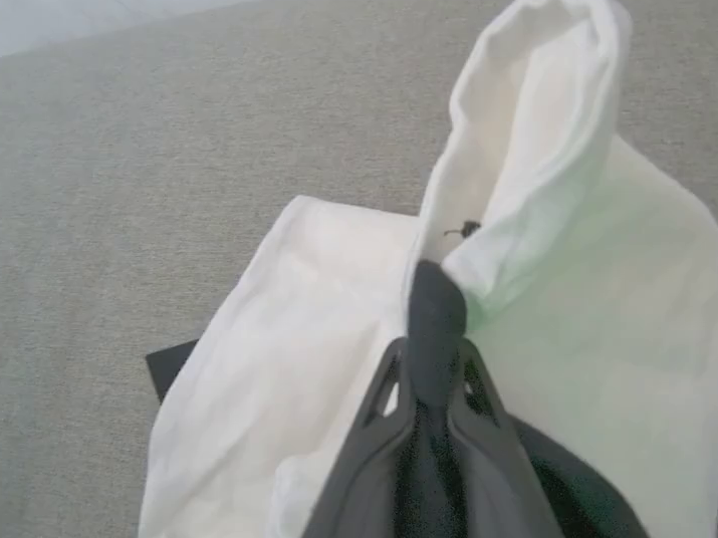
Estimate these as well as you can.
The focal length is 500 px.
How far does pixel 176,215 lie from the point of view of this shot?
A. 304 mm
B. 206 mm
A.
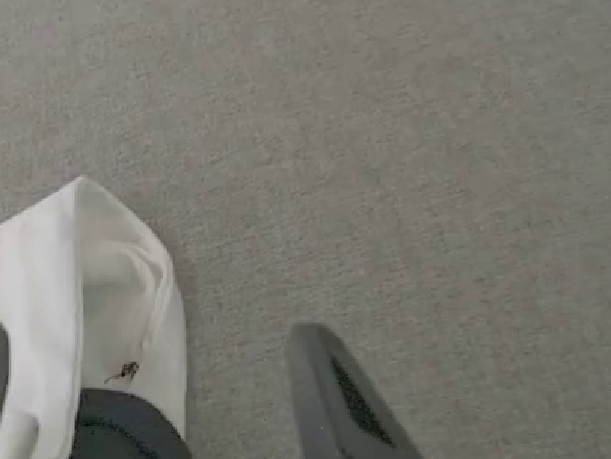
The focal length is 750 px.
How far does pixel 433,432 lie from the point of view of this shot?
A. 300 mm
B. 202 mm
B.
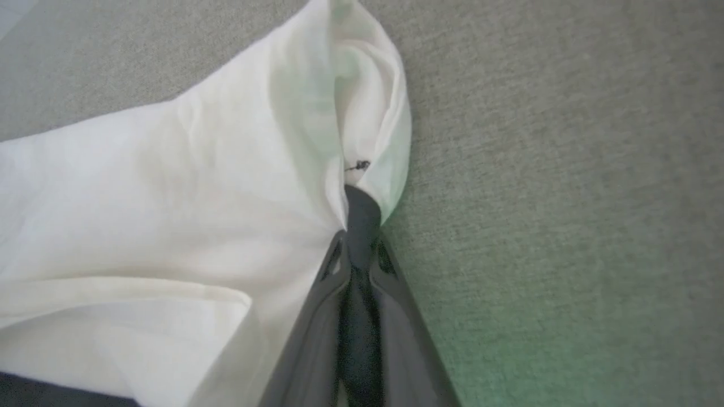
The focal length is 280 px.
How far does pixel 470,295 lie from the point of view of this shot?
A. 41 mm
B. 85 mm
B.
